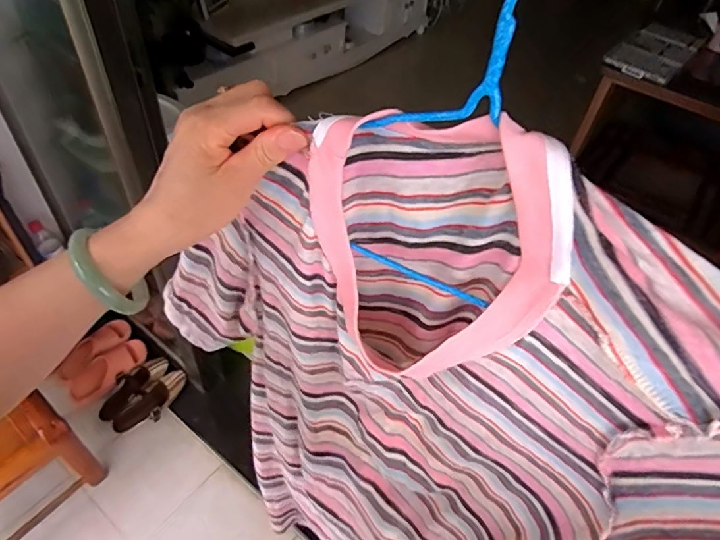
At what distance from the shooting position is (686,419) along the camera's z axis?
23.2cm

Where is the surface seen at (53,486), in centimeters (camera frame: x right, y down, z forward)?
(-82.2, 57.9, 131.3)

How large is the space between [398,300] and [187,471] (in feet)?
4.20

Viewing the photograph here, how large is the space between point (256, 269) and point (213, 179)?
11.8 centimetres

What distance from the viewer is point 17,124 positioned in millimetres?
1300

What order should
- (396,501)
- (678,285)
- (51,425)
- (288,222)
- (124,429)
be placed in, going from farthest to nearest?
(124,429) → (51,425) → (396,501) → (288,222) → (678,285)

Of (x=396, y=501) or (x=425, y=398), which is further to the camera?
(x=396, y=501)

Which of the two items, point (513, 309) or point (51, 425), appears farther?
point (51, 425)

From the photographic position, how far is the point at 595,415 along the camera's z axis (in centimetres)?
28.1

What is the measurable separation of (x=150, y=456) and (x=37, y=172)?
87.8 centimetres

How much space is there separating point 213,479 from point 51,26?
1.20 metres

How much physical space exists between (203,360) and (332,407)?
1.19 metres

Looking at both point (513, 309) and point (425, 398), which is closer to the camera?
point (513, 309)

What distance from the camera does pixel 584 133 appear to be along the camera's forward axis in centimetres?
201.5

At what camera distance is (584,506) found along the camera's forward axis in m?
0.32

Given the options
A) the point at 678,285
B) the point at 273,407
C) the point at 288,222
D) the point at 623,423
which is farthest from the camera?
the point at 273,407

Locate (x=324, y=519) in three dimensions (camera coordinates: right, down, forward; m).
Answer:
(-0.040, 0.277, 0.545)

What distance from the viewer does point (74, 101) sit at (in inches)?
51.58

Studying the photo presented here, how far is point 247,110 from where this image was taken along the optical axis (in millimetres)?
293

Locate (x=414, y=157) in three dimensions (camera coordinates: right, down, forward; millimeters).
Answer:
(31, -65, 282)

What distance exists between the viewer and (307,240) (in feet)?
1.10

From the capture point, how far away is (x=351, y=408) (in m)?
0.47

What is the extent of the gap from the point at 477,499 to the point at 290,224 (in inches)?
10.49
